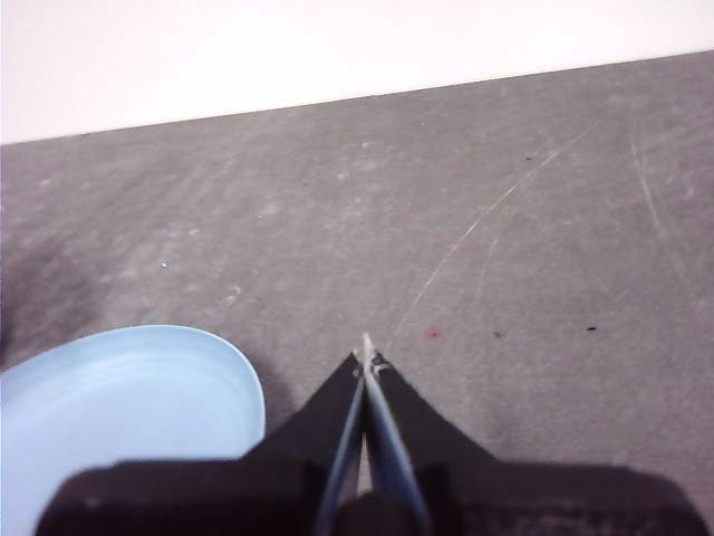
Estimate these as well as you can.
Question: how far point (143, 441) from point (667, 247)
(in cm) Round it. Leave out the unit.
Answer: 35

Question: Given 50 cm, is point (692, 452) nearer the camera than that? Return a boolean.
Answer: true

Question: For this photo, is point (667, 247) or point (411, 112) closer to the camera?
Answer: point (667, 247)

